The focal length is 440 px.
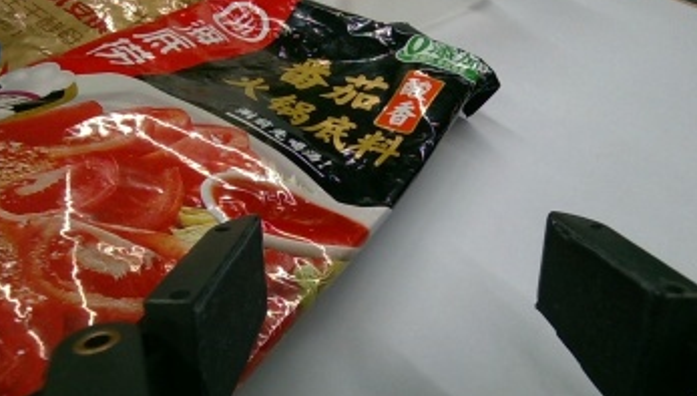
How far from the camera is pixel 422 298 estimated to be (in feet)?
0.475

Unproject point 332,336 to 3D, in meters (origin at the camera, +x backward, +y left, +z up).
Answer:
(-0.134, 0.005, -0.043)

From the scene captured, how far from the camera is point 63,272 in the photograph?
0.334 feet

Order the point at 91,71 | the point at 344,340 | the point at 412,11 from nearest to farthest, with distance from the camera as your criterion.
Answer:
the point at 344,340 → the point at 91,71 → the point at 412,11

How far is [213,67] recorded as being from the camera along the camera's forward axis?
0.592 ft

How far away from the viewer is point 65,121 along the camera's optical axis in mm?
134

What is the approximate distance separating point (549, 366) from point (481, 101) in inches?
4.67

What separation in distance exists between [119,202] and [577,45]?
28.3 centimetres

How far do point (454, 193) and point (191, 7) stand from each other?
15.0cm

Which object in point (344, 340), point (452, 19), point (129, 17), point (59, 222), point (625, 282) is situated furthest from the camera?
point (452, 19)

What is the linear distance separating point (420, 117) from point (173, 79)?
92mm

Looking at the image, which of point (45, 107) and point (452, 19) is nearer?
point (45, 107)

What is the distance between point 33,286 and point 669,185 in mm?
238

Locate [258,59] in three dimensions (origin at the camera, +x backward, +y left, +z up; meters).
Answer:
(-0.197, 0.040, 0.061)

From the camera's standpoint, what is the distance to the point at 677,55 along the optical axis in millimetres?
282

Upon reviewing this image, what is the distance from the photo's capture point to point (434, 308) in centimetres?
14.3

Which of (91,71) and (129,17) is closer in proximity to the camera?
(91,71)

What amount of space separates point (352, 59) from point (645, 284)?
15.8cm

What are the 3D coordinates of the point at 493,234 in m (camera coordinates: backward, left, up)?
(-0.166, -0.056, -0.014)

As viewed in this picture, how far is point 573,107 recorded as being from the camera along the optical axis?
23.0 cm

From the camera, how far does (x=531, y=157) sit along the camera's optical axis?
0.652 ft

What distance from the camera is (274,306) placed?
0.112 metres

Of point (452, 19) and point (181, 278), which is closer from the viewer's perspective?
point (181, 278)
